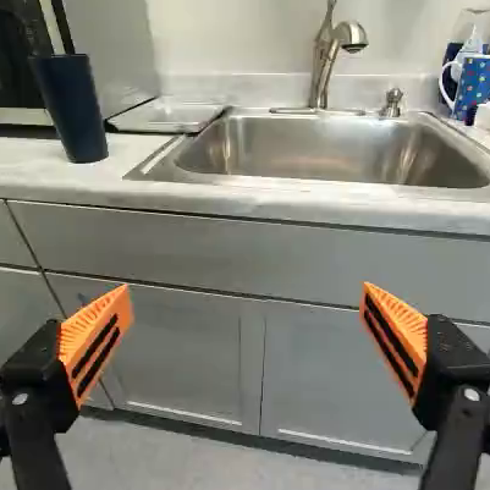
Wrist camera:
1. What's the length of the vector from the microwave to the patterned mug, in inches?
33.3
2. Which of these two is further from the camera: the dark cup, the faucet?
faucet
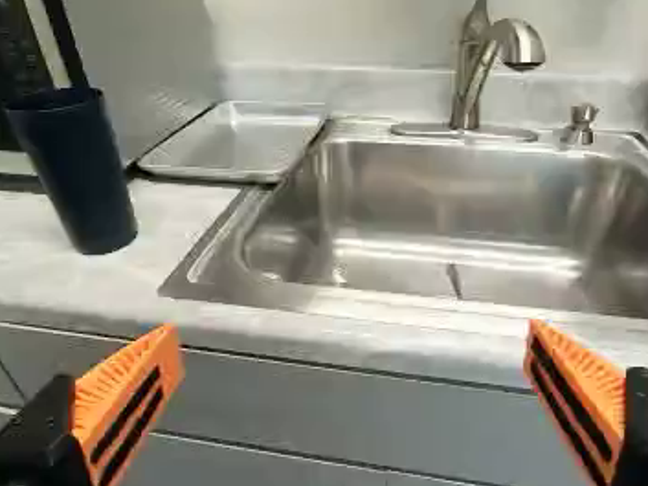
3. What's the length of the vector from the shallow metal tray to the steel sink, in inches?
18.3
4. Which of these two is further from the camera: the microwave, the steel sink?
steel sink
